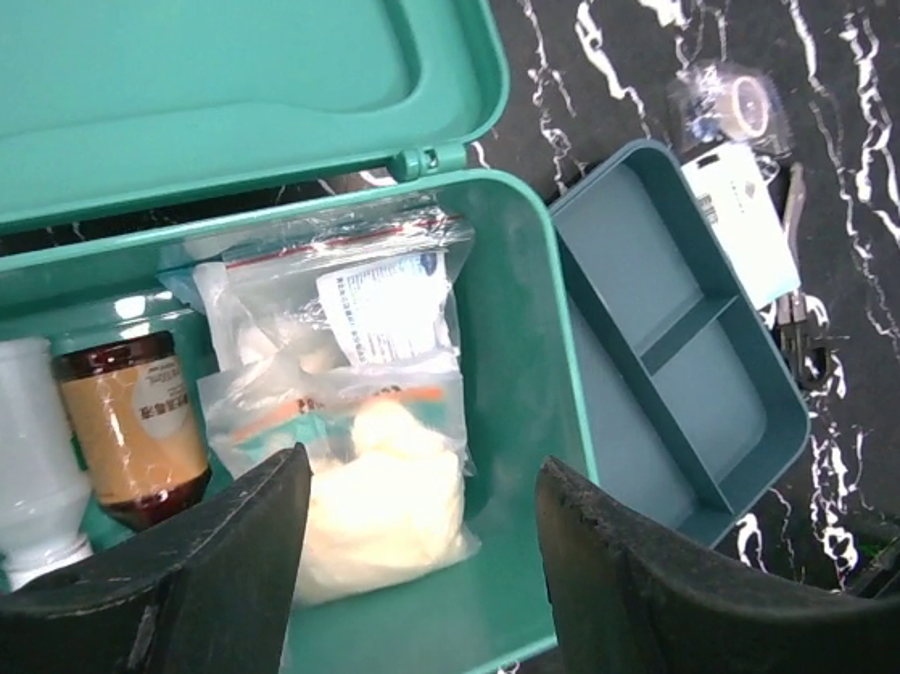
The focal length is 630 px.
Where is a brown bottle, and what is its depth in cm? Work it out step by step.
Location: (134, 430)
Endpoints: (81, 448), (192, 416)
Apparent span = sqrt((192 - 81)^2 + (448 - 416)^2) = 116 px
Physical span ≈ 4.1 cm
Depth = focal length * physical span / apparent span = 630 * 4.1 / 116 = 22.3 cm
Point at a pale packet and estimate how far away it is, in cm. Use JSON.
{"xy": [744, 219], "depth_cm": 37.2}
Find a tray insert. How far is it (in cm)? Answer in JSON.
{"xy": [680, 364], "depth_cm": 37.2}
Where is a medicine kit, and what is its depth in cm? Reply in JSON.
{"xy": [511, 316], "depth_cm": 22.7}
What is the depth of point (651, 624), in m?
0.07
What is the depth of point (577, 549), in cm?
10.6
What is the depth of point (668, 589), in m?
0.07
